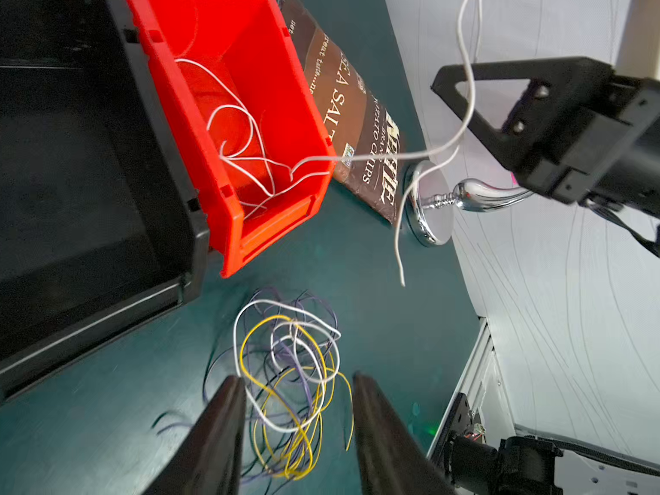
Bucketing x into two bins where bin 0 is the right half, which does the part of the black bin near (51, 231) fall in, column 1 or column 0?
column 1
If I poke the red plastic bin near (211, 22) on its left side, will it slide toward the centre of the photo?
yes
If you stood opposite the camera facing the lens, which side is the red plastic bin near (211, 22) on, left or right?
right
